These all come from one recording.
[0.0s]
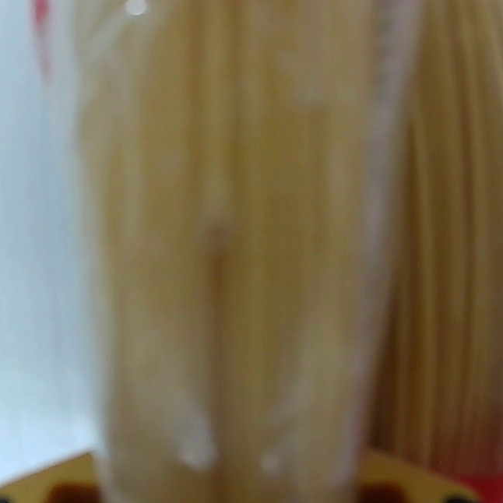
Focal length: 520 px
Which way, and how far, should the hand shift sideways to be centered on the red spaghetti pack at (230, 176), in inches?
Left: 0.1 inches
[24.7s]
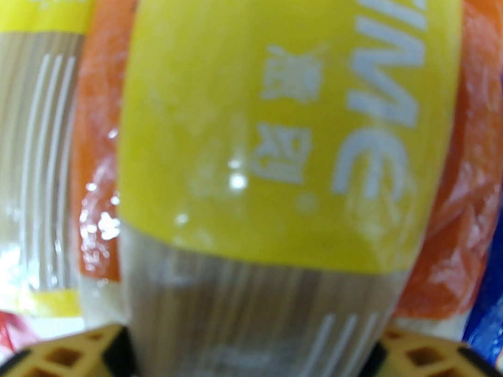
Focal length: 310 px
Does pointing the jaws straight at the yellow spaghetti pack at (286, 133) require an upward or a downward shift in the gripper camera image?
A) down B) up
B) up
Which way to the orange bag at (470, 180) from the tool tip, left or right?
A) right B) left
A) right
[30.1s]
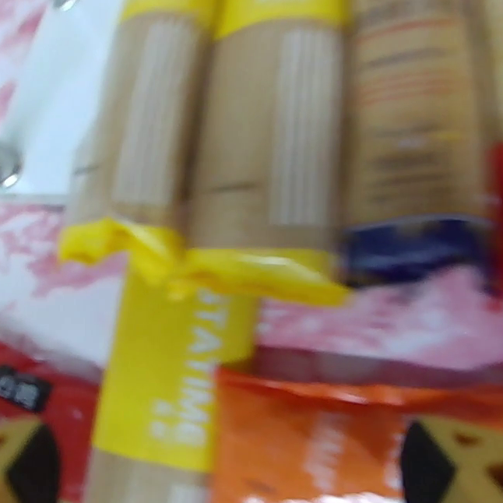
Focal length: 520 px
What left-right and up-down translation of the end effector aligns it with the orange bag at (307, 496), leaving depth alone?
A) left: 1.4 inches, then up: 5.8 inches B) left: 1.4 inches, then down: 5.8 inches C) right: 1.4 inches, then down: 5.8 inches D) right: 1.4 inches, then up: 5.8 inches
C) right: 1.4 inches, then down: 5.8 inches
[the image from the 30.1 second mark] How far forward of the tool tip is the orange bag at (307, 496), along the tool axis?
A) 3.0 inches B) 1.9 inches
A) 3.0 inches
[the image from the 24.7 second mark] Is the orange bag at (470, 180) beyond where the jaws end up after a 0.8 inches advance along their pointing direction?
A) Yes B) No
B) No
